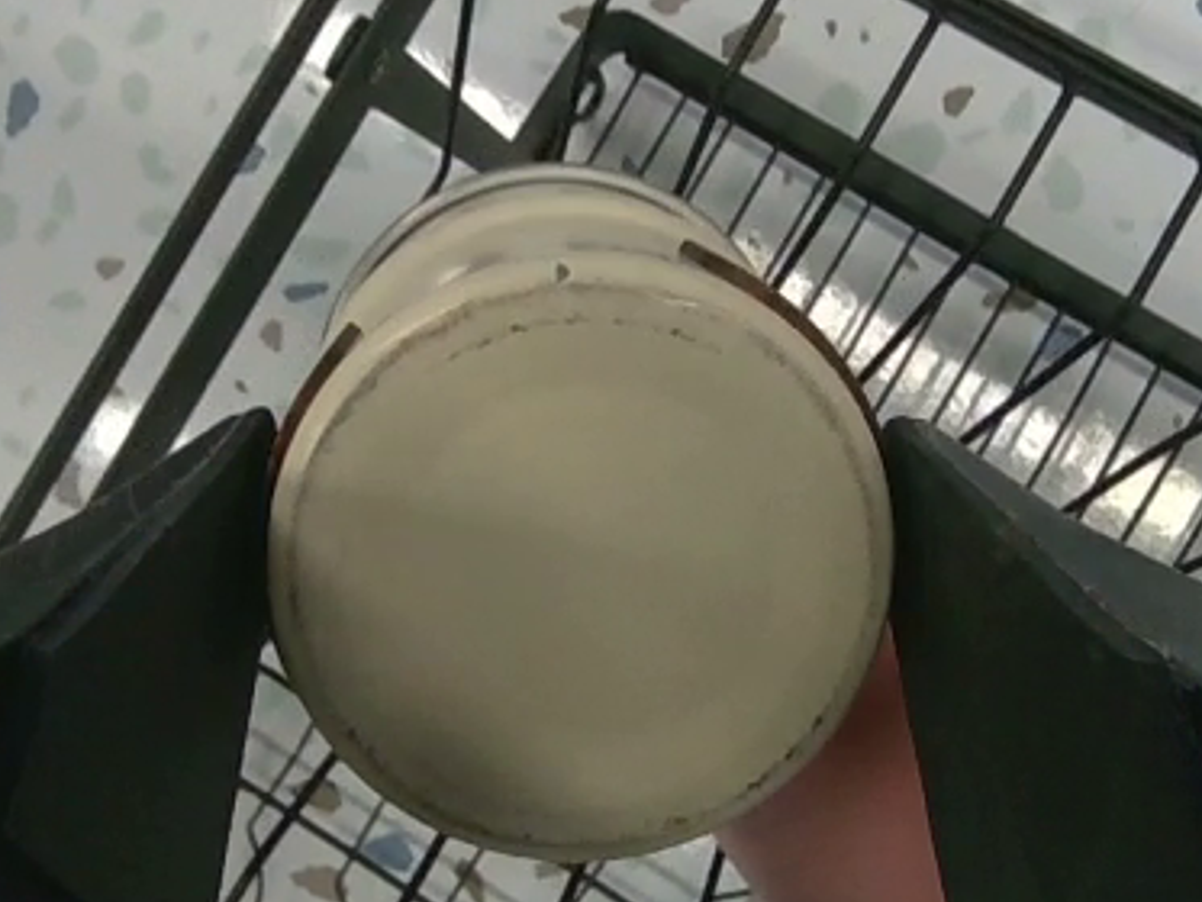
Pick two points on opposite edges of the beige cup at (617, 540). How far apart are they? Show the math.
True size ~ 6.3 cm
Opposite edges: (298, 398), (872, 654)
Size in pixels = sqrt((872 - 298)**2 + (654 - 398)**2) = 628 px
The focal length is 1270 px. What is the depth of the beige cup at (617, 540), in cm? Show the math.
Distance from the camera = focal length * true size / size in pixels = 1270 * 6.3 / 628 = 12.7 cm
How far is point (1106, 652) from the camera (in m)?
0.084
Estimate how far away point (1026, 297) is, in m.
0.431
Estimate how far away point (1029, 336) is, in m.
0.430
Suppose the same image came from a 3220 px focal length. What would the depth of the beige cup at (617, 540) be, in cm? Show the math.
Distance from the camera = focal length * true size / size in pixels = 3220 * 6.3 / 628 = 32.3 cm
